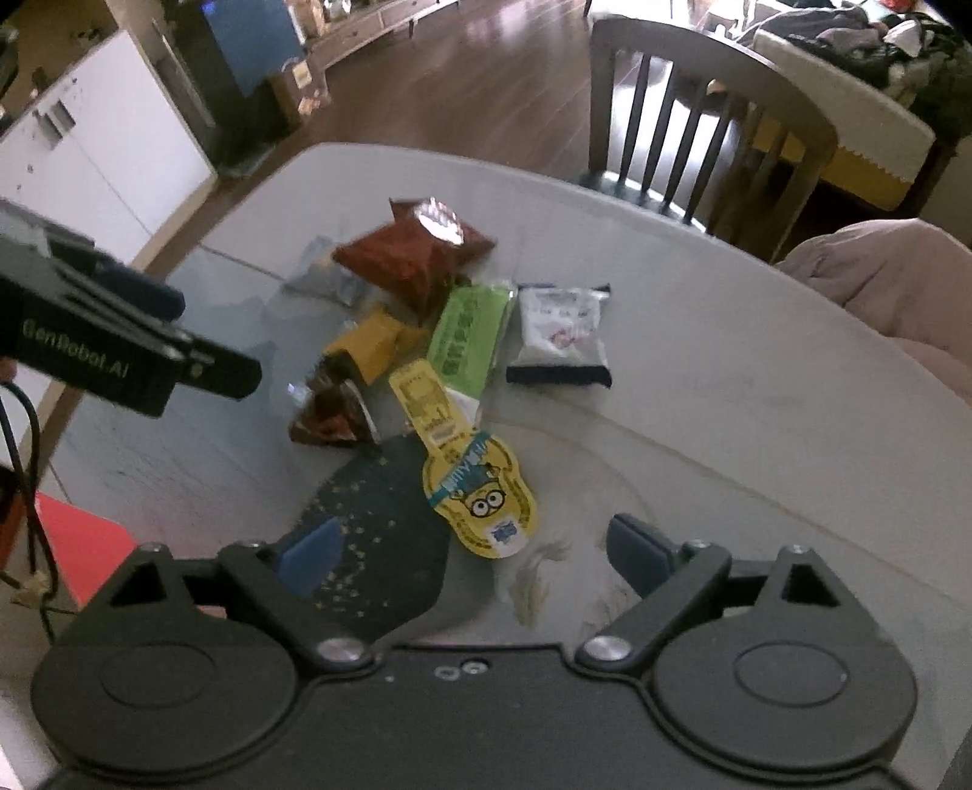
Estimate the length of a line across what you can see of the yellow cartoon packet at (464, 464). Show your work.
Actual span ≈ 12.1 cm
Edge pixels: (419, 360), (506, 557)
Span in pixels = √((506 − 419)² + (557 − 360)²) = 215 px
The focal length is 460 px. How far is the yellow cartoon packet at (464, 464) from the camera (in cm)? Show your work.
Distance from the camera = focal length × actual span ÷ span in pixels = 460 × 12.1 ÷ 215 = 25.9 cm
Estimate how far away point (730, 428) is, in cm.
25.8
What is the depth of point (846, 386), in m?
0.256
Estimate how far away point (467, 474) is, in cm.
24.8
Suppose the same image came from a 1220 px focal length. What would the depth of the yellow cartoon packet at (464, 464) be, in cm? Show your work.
Distance from the camera = focal length × actual span ÷ span in pixels = 1220 × 12.1 ÷ 215 = 68.7 cm
